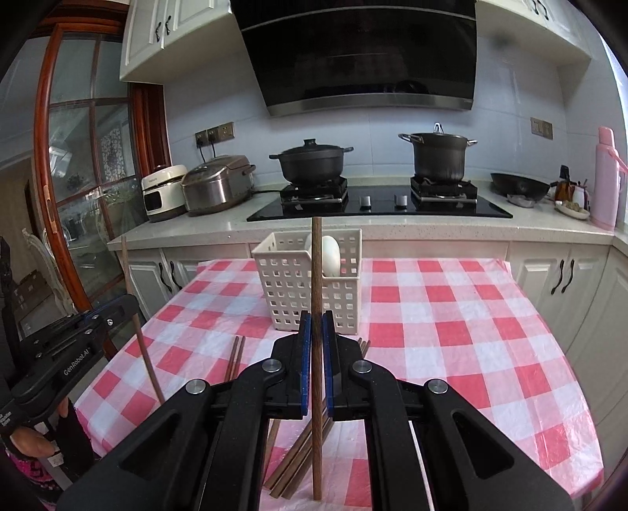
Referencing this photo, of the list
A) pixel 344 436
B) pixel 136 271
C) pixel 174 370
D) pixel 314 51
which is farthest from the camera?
pixel 136 271

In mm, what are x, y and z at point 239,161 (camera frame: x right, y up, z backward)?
(-324, 418, -935)

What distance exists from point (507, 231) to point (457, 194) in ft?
0.822

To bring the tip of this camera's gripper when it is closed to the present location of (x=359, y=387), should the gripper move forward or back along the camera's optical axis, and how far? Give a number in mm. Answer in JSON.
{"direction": "back", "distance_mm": 59}

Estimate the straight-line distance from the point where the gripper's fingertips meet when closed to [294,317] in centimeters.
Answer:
25.5

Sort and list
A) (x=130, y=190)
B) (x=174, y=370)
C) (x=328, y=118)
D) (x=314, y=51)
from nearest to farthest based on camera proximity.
(x=174, y=370), (x=314, y=51), (x=328, y=118), (x=130, y=190)

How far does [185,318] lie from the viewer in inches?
17.56

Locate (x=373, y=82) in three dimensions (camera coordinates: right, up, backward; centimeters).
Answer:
(22.9, 70.5, -75.9)

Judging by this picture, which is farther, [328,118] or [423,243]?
[328,118]

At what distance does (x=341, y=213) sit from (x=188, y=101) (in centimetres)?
119.0

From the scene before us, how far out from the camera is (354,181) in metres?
1.062

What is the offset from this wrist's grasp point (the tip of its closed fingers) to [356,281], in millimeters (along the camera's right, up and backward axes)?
(54, 7, -192)

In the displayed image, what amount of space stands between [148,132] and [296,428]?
64.81 inches

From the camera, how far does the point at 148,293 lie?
2.986 ft

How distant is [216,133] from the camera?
110.2 cm

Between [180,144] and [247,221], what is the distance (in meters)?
0.948

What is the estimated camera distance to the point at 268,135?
1070mm

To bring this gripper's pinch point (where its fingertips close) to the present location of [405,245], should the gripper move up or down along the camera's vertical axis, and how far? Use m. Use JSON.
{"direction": "up", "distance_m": 0.073}

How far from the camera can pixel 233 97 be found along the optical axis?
1001 mm

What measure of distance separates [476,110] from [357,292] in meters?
1.128

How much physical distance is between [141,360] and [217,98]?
1.268 metres

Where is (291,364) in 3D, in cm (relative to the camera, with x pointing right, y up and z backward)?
(-0.9, -3.8, -8.1)

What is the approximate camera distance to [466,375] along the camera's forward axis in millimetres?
254

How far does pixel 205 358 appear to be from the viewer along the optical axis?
1.131 ft

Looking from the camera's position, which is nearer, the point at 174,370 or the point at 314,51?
the point at 174,370

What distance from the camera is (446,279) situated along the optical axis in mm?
472

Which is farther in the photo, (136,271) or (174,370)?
(136,271)
